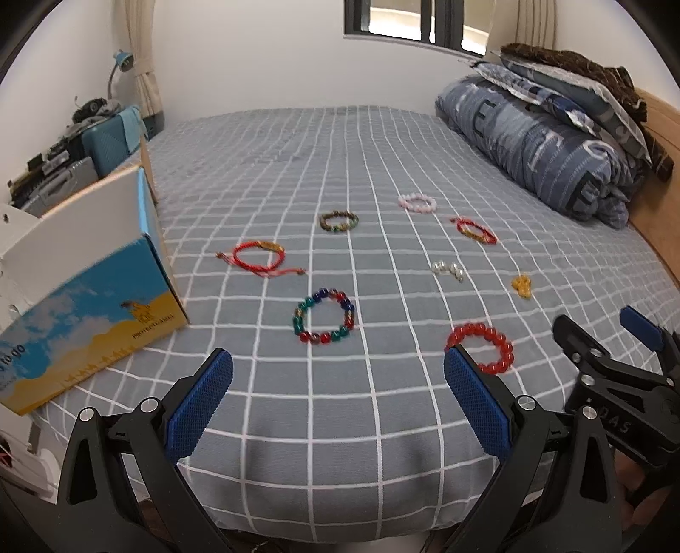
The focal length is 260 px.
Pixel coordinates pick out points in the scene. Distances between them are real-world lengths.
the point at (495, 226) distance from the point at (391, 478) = 0.42 m
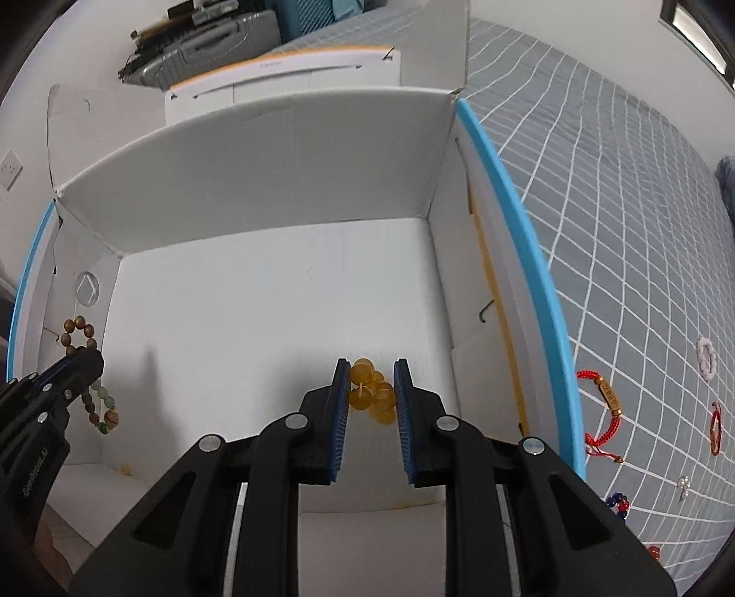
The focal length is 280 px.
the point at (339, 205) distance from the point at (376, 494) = 0.21 m
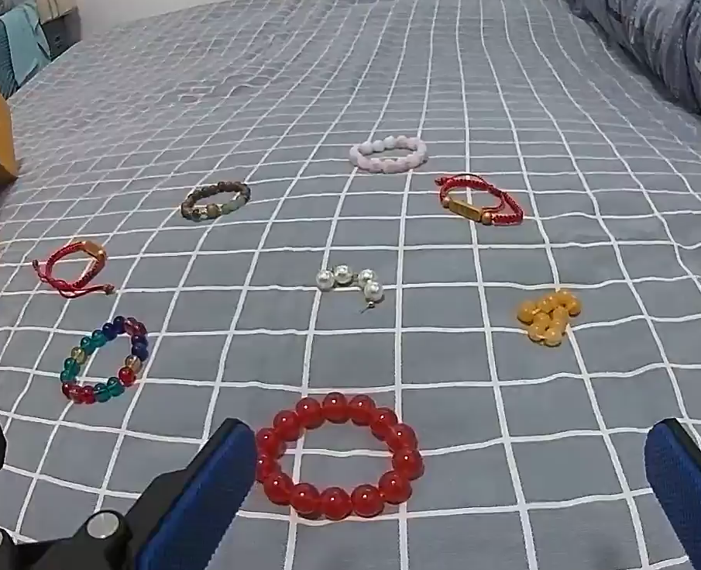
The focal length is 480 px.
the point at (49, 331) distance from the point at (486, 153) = 0.40 m
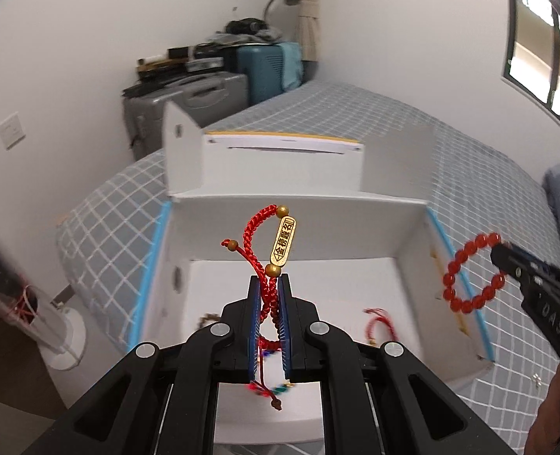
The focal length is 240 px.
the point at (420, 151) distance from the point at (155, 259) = 0.37 m
